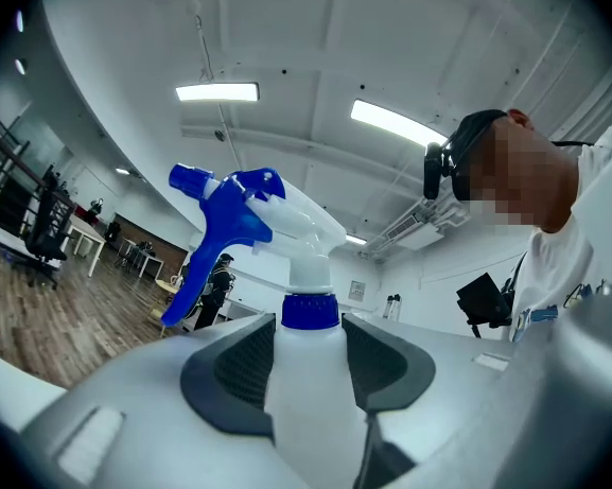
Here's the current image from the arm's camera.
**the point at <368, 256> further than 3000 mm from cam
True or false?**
true

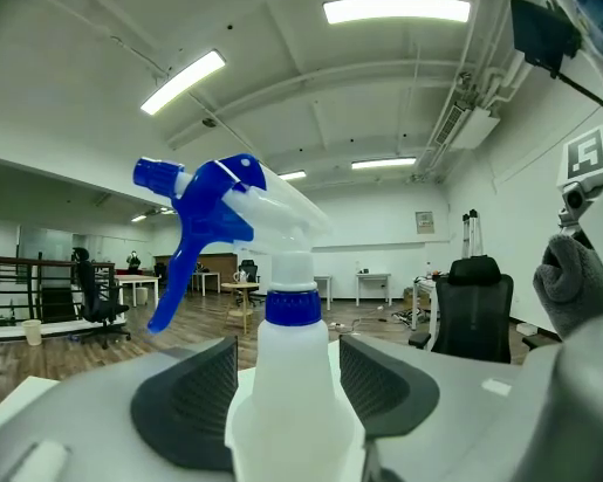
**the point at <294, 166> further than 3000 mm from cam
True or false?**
true

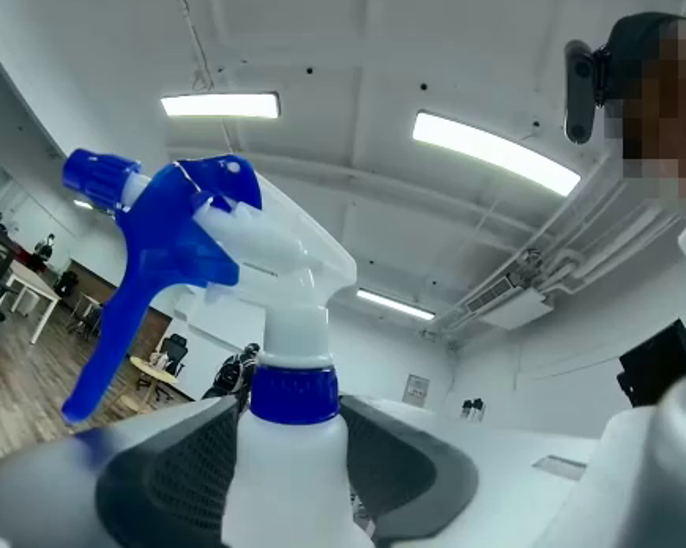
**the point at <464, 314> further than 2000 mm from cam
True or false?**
true

